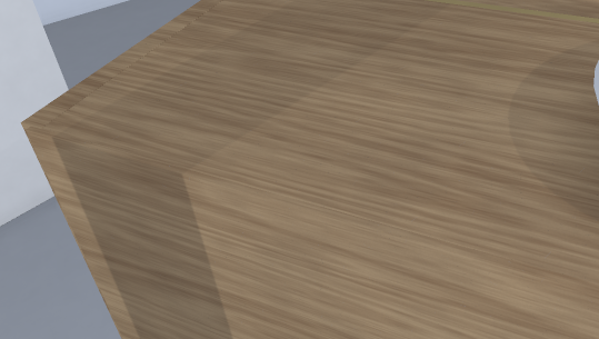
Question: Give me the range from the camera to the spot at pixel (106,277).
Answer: The spot at pixel (106,277) sits about 454 mm away.

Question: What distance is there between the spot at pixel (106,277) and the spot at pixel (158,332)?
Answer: It's about 50 mm.

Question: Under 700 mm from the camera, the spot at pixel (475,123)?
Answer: Yep.

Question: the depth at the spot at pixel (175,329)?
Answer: Estimated at 449 mm.

